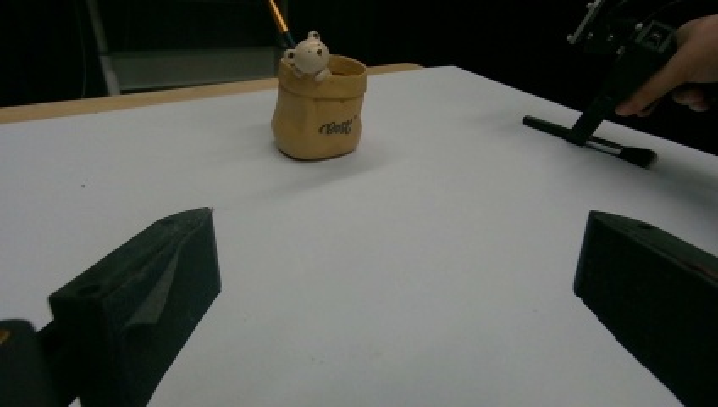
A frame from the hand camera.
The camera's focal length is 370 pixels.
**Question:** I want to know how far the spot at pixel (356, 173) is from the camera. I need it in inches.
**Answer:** 12.9 inches or so.

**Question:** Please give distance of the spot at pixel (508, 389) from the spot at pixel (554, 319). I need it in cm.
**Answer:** 6.3 centimeters or so.

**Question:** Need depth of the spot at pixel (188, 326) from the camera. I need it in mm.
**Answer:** Roughly 75 millimeters.

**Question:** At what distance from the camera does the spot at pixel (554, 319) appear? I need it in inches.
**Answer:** Looks like 8.6 inches.

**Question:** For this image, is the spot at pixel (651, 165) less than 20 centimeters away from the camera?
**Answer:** No

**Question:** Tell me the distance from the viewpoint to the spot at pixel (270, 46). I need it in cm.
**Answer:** I'd say 187.3 centimeters.

